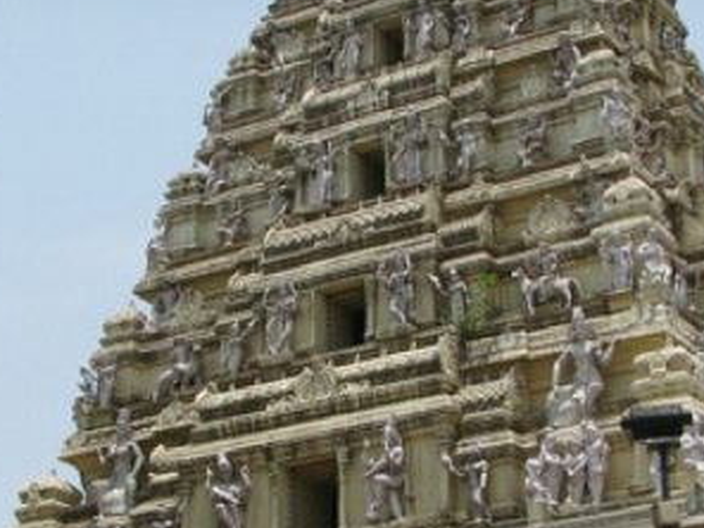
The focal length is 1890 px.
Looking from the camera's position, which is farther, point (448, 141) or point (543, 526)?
point (448, 141)

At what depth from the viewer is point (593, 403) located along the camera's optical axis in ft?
99.7

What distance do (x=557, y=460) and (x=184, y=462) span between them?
7.05m

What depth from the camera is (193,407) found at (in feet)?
112

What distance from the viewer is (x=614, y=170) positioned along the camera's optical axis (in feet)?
108

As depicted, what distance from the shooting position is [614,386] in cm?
3076

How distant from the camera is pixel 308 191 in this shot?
3611cm

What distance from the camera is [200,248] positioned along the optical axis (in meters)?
37.5

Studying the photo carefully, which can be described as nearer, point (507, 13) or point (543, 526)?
point (543, 526)

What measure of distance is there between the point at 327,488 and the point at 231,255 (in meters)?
5.63

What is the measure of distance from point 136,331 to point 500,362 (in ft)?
26.7

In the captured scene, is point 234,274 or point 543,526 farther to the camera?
point 234,274

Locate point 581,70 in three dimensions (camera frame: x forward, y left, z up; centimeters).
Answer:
(3450, -412, 349)

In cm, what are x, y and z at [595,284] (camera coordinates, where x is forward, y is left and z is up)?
(3209, -405, -33)

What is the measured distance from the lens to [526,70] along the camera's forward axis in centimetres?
3590

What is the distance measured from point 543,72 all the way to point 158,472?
33.7 feet

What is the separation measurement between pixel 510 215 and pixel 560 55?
3.35 meters

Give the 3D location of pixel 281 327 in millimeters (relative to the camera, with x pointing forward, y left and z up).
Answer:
(34138, 1261, -1134)

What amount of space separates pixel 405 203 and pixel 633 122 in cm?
426

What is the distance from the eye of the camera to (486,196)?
34.1 m

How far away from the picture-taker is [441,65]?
3616cm
